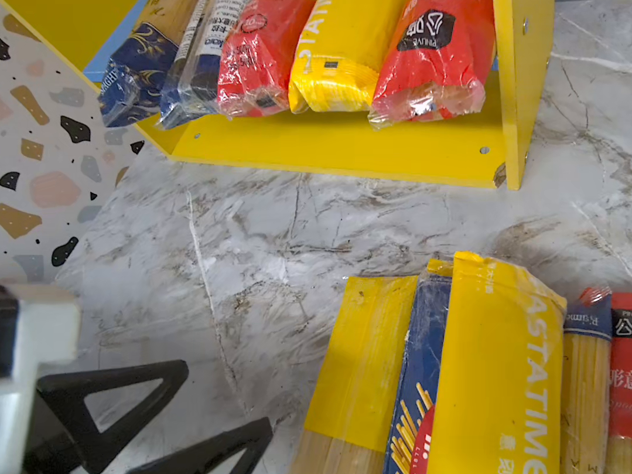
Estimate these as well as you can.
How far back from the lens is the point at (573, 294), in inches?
The point at (573, 294) sits 11.7 in from the camera.

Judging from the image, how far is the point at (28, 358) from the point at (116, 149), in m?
The point at (28, 358) and the point at (116, 149) sit about 0.646 m from each other.

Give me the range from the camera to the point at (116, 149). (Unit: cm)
Along the camera's viewing axis, the point at (116, 149) is 77.2 cm out.

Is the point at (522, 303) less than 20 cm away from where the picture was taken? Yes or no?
No

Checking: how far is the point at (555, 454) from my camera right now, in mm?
The distance from the camera to the point at (555, 454) is 200 mm.

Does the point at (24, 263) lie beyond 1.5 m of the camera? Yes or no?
No

